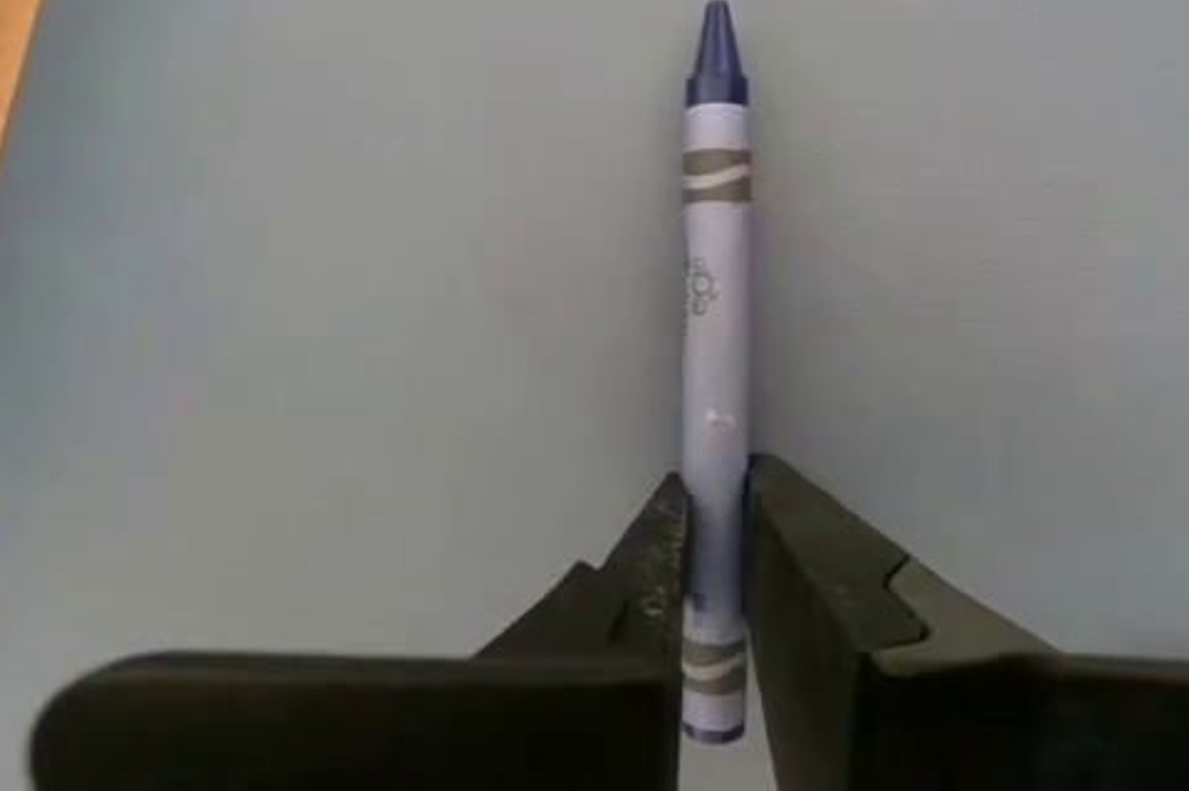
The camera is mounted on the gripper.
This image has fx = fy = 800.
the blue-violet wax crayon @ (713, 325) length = 3.6 inches
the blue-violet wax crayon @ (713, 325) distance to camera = 3.8 inches
